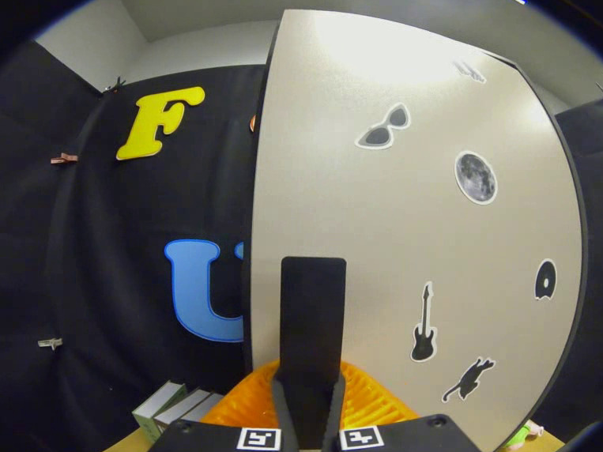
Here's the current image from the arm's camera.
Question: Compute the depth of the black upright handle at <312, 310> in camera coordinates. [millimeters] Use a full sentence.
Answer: Seen from the camera, the black upright handle at <312, 310> lies at a depth of 116 mm.

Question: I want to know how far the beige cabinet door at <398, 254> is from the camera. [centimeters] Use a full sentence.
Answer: The beige cabinet door at <398, 254> appears at a camera distance of 16.7 cm.

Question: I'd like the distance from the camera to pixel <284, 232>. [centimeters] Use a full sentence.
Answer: Pixel <284, 232> is at a depth of 17.0 cm.

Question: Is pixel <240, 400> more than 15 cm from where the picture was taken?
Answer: no

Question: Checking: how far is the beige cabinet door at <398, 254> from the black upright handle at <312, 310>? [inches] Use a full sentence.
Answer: A straight line from the beige cabinet door at <398, 254> to the black upright handle at <312, 310> would be 3.3 in long.

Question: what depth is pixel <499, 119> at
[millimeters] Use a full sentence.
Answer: The distance from the camera to pixel <499, 119> is 186 mm.

